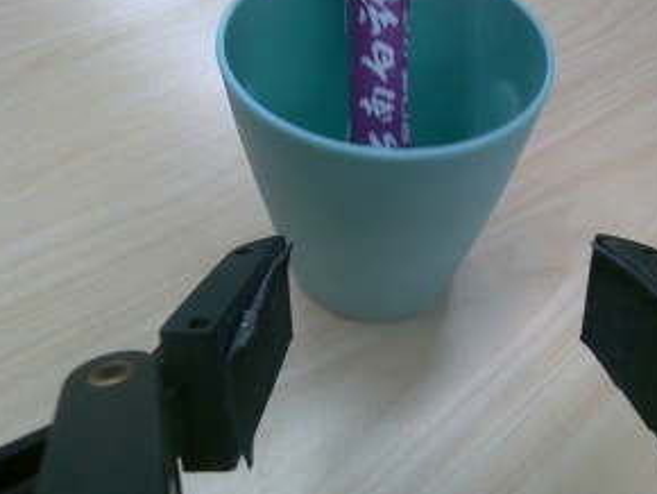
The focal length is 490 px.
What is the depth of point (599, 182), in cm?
23.9
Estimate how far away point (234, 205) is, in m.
0.216
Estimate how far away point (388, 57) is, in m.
0.129
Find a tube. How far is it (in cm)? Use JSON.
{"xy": [379, 50], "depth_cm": 12.8}
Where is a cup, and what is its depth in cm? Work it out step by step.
Pixel: (386, 193)
Edge pixels: (243, 143), (524, 143)
Size in the image = 524 - 243 = 281 px
True size: about 6.9 cm
Depth = focal length * true size / size in the image = 490 * 6.9 / 281 = 12.0 cm
